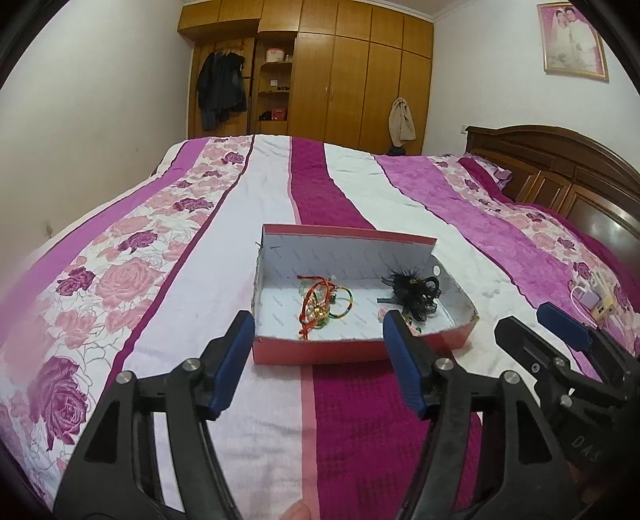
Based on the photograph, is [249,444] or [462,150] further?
[462,150]

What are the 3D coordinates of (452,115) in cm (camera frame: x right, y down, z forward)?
(138.0, -141.2, 190.4)

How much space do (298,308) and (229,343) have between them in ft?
0.75

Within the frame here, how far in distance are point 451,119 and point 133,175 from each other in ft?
10.25

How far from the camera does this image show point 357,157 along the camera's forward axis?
1.23 m

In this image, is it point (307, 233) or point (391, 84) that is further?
point (391, 84)

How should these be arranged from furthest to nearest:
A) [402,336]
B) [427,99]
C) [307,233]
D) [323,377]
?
[427,99]
[307,233]
[323,377]
[402,336]

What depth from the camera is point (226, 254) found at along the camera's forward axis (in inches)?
15.87

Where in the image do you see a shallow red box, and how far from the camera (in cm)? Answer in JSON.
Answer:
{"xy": [360, 352], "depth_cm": 23.2}

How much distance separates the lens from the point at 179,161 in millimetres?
985

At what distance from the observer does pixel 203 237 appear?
0.44 metres

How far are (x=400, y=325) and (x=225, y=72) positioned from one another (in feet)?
10.70

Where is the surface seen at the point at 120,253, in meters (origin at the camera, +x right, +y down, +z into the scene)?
(-0.372, -0.003, 0.358)

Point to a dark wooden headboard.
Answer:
[560, 172]

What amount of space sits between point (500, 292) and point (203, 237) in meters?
0.59

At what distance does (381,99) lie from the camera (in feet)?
7.40

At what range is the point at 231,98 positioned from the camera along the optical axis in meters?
2.37

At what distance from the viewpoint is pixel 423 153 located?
2.55 metres

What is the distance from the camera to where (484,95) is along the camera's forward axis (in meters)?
1.41
